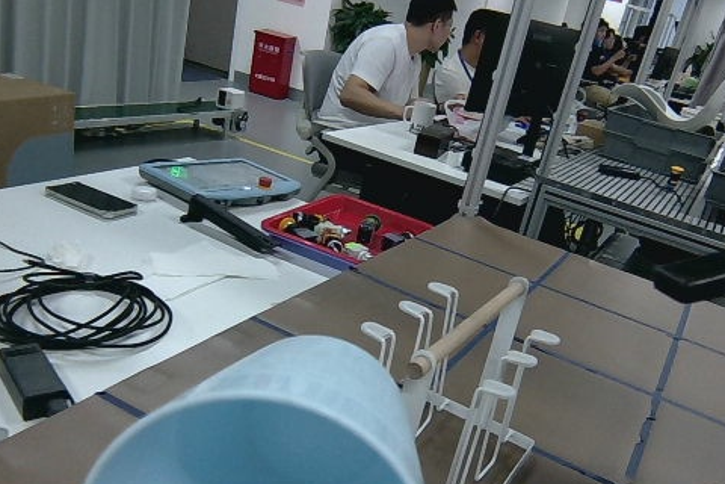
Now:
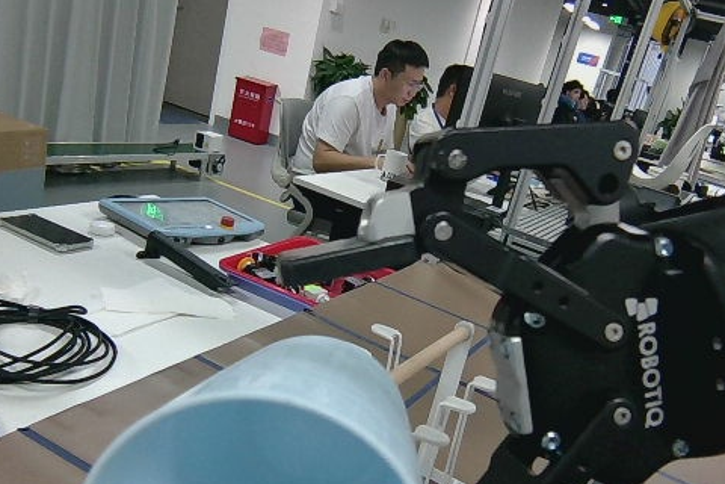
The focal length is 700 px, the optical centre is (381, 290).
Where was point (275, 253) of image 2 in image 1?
[314, 212]
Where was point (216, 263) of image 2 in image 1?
[258, 225]
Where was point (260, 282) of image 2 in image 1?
[302, 241]
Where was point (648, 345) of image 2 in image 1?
moved
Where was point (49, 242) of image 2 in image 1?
[95, 209]
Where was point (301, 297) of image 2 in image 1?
[343, 255]
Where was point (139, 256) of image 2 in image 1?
[183, 220]
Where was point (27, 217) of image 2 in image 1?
[72, 185]
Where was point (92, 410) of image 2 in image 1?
[162, 373]
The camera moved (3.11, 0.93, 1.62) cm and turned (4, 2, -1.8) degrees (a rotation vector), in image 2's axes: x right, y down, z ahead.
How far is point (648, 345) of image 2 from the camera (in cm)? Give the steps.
Same point in image 1: it moved, so can't triangulate
Estimated depth ≈ 20.4 cm
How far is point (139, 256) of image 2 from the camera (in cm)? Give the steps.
Same point in image 1: (183, 220)
Lens distortion: small
Corrected for the turn = (183, 220) rotated by (-4, -2, 1.8) degrees = (159, 262)
Shift in x = 159 − 139 = 20 px
Pixels from centre = 159 − 381 = -222 px
Depth = (focal length × move right − pixels from centre × move ahead) / shift = (700 × 3.11 − (-222) × 1.62) / 20 = (2177 − (-359.64)) / 20 = 2536.64 / 20 = 126.8 cm
